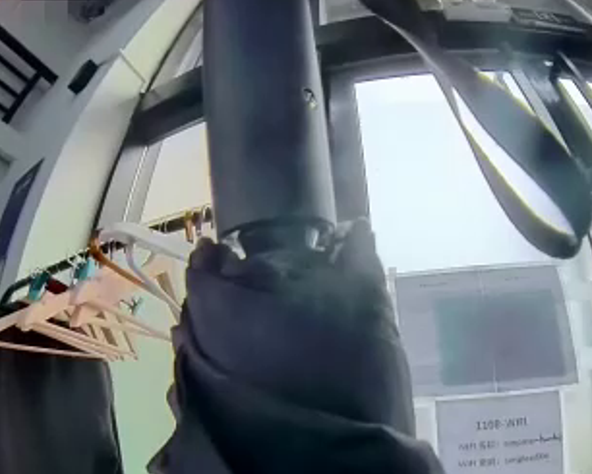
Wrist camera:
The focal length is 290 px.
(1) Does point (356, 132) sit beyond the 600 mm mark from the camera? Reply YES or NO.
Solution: YES.
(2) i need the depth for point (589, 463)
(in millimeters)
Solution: Approx. 316 mm.
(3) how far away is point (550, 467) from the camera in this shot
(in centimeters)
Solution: Approx. 34.9 cm.
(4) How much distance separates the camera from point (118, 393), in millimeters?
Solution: Approx. 772 mm.
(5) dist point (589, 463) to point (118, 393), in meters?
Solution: Approx. 1.307 m.
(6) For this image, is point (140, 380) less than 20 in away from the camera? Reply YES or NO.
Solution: NO.
